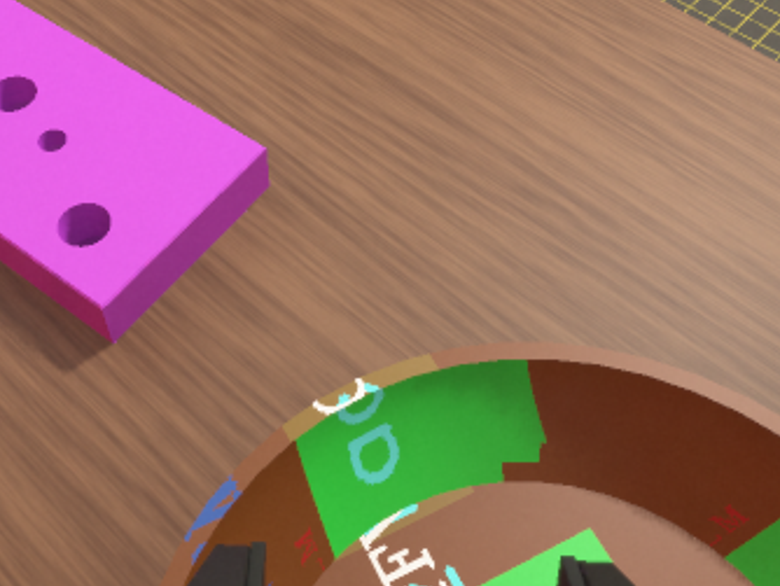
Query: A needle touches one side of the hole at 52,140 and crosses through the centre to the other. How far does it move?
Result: about 0.007 m
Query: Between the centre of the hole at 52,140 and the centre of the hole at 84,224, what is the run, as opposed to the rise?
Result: about 0.026 m
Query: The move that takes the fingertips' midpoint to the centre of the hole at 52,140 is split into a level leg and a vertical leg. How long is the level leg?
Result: about 0.140 m
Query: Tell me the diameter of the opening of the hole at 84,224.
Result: about 0.012 m
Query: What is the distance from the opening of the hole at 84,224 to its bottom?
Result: about 0.013 m
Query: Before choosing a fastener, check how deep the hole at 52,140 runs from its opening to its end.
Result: about 0.005 m
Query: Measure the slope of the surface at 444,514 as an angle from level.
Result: about 0°
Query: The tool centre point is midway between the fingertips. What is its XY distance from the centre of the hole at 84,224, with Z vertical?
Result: about 0.114 m
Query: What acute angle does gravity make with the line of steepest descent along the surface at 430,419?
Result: about 36°
